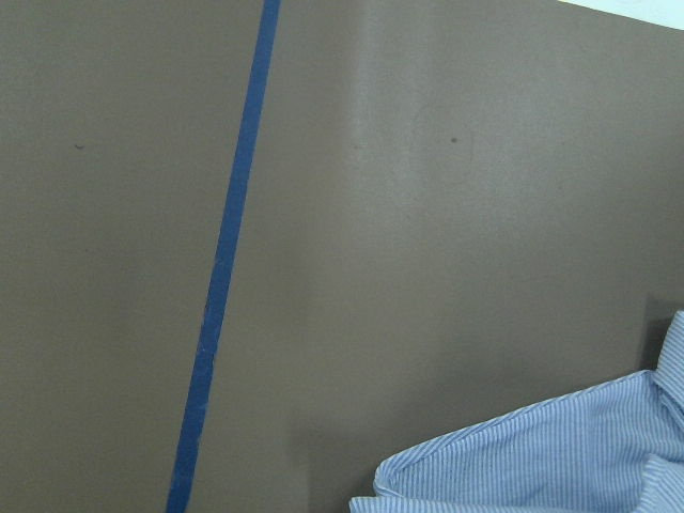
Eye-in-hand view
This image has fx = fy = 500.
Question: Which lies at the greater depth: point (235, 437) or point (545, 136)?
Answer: Point (545, 136)

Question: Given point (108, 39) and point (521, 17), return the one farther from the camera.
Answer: Point (521, 17)

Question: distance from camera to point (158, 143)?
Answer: 27.4 cm

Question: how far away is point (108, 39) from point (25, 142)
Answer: 7.5 cm

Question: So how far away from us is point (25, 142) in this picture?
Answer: 26.4 cm

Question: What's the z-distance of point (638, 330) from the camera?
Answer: 29.1 cm

